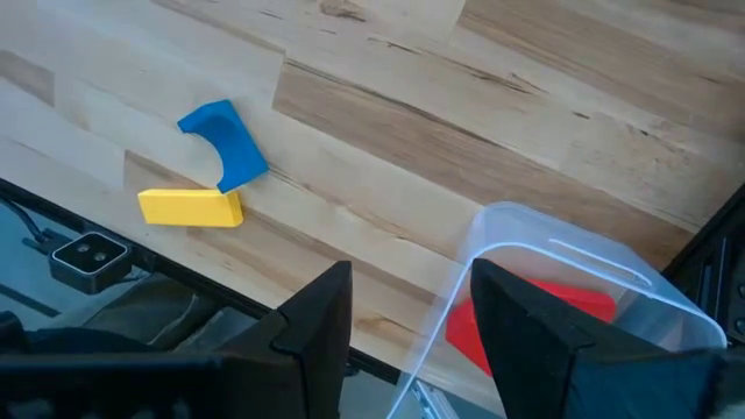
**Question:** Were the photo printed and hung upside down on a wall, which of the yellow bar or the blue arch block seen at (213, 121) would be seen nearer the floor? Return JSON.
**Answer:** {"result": "the blue arch block"}

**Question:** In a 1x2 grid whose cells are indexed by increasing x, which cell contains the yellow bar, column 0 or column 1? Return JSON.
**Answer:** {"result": "column 0"}

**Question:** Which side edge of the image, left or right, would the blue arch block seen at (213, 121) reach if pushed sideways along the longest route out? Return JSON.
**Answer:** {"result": "right"}

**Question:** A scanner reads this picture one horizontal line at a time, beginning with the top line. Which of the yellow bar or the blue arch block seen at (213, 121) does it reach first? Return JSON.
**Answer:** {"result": "the blue arch block"}

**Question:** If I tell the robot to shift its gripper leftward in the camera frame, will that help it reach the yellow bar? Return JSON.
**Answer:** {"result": "yes"}

